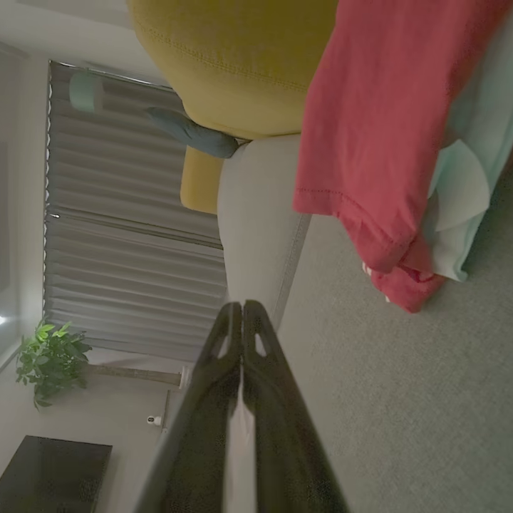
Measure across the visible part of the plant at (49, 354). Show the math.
Real span: about 66.2 cm
Opposite edges: (36, 329), (66, 388)
Span in the image = sqrt((66 - 36)^2 + (388 - 329)^2) = 66 px
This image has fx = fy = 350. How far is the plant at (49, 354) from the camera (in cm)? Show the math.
Depth = focal length * real span / span in the image = 350 * 66.2 / 66 = 351.1 cm
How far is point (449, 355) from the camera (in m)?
0.170
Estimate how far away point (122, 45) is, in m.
1.929
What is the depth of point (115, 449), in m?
2.958
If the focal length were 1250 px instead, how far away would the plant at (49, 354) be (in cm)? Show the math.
Depth = focal length * real span / span in the image = 1250 * 66.2 / 66 = 1253.8 cm
